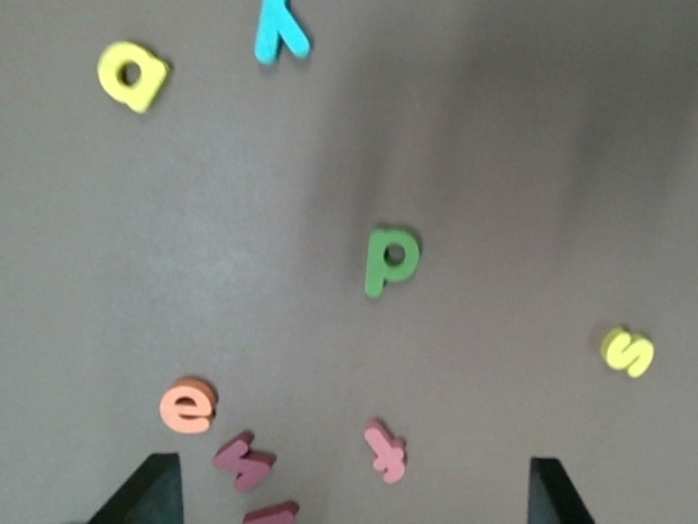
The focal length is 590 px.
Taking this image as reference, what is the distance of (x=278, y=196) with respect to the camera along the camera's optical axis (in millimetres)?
280

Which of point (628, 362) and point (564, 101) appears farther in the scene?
point (628, 362)

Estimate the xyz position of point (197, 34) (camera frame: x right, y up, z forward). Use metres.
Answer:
(-0.066, 0.100, 0.264)

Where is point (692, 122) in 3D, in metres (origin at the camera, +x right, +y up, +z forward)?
(0.163, 0.066, 0.266)

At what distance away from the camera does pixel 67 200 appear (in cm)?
28.4

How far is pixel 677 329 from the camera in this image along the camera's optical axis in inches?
11.47

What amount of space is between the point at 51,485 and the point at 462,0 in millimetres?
316

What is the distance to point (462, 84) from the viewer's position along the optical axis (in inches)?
10.44

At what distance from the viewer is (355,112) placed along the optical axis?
270 millimetres

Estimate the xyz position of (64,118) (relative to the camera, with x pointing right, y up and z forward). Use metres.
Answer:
(-0.127, 0.064, 0.275)

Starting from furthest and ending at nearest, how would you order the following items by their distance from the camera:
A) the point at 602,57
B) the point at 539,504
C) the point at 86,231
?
the point at 86,231 > the point at 602,57 > the point at 539,504

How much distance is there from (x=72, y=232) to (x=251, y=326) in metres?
0.094

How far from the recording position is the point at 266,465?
12.08 inches

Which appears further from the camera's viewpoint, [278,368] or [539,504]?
[278,368]

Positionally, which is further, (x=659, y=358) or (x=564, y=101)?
(x=659, y=358)

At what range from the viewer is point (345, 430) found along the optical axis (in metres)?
0.309

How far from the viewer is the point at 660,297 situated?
11.32 inches

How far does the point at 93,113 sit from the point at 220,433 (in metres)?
0.166

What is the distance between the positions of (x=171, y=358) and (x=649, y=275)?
243 millimetres

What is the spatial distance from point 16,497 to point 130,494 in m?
0.241

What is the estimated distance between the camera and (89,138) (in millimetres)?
276

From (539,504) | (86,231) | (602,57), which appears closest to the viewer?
(539,504)

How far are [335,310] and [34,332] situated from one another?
0.147 m
